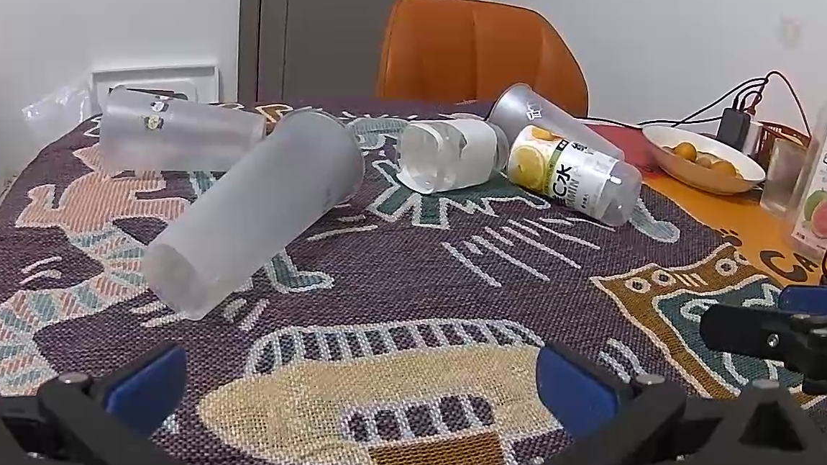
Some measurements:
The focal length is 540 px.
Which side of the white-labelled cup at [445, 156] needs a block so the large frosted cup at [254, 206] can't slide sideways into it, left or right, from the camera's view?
Left.
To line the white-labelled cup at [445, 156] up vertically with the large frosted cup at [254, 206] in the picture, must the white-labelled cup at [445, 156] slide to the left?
Yes.
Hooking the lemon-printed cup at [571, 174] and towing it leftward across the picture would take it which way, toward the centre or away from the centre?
Toward the centre.
